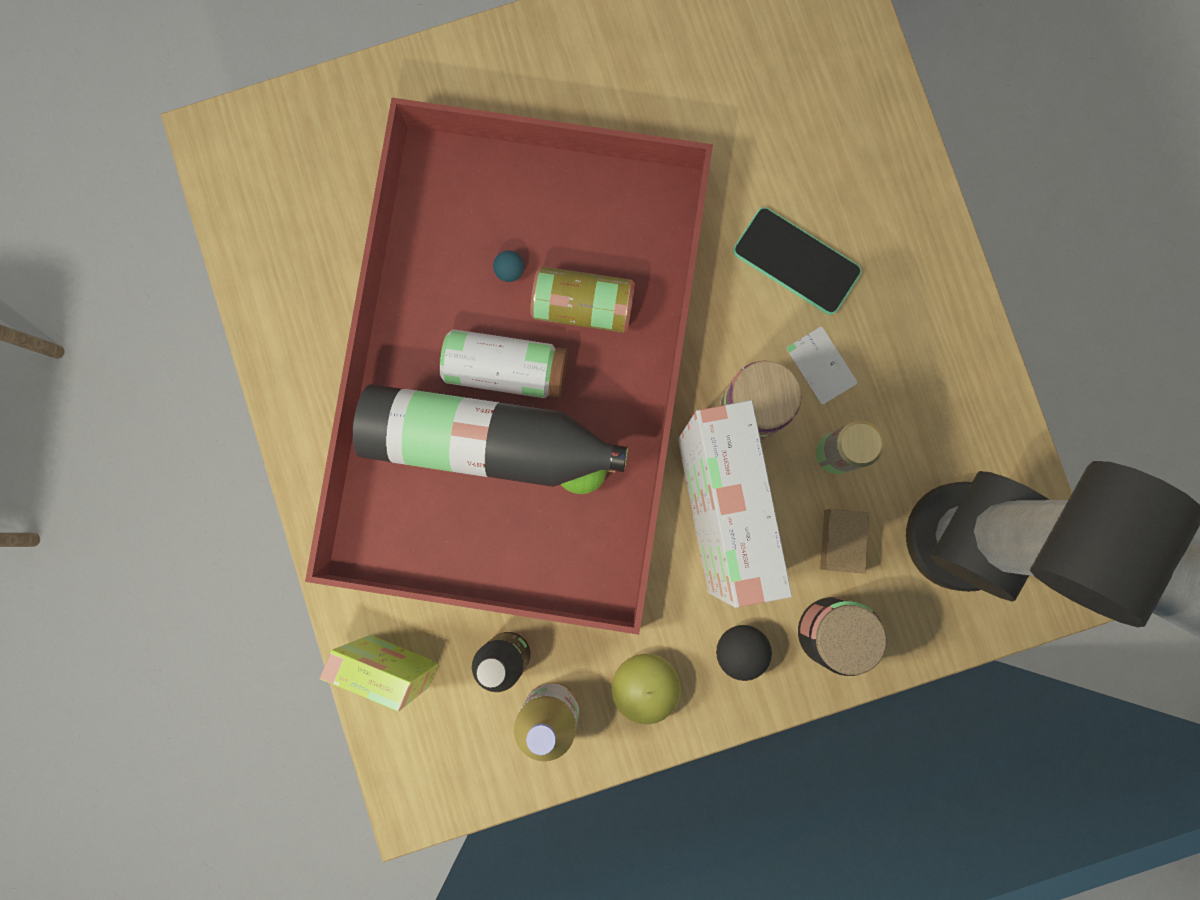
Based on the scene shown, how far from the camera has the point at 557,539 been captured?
1.302 meters

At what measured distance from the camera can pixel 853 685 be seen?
128.5 cm

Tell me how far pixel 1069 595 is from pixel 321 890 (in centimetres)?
159.9

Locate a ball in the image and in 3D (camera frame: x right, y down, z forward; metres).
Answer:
[508,266], at (-0.114, -0.228, 1.293)

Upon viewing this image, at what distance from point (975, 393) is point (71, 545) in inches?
67.80

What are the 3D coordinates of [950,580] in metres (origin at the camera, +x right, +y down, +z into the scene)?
(0.425, 0.158, 1.260)

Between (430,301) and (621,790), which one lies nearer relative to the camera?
(430,301)

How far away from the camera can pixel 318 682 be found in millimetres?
2038

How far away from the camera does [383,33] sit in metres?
2.153

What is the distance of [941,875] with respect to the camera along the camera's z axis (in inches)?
39.93

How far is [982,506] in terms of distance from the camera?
1.145 meters

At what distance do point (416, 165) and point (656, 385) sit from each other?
423 mm

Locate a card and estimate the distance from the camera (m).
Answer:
[821, 365], 1.319 m

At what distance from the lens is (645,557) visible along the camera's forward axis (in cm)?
122.7

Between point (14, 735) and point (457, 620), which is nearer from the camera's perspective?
point (457, 620)

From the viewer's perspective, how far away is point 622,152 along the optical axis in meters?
1.323

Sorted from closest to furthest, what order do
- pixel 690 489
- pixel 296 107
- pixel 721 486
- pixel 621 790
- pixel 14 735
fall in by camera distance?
pixel 721 486 < pixel 690 489 < pixel 296 107 < pixel 621 790 < pixel 14 735

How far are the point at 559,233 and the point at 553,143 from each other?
114 millimetres

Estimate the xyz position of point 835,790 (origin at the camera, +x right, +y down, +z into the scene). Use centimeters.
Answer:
(31.5, 45.6, 139.1)
